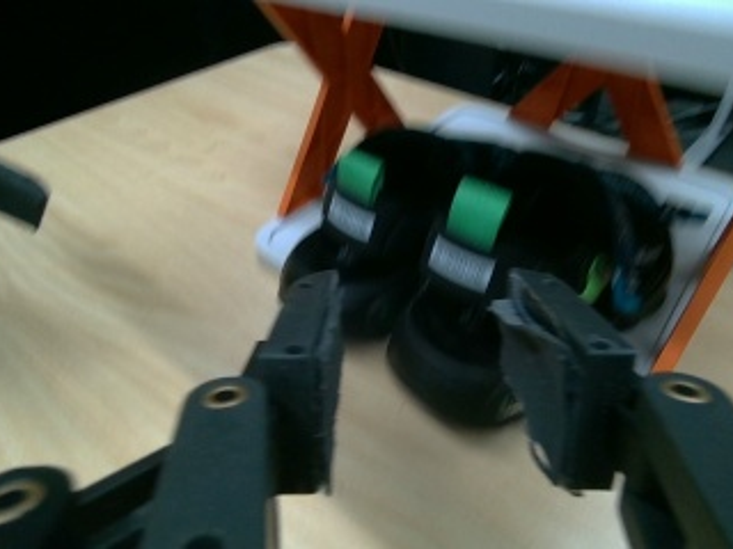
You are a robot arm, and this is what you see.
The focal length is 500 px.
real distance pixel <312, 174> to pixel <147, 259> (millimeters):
121
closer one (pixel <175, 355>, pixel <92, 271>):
pixel <175, 355>
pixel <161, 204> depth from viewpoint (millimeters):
371
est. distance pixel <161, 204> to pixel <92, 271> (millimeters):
75
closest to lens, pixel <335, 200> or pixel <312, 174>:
pixel <335, 200>
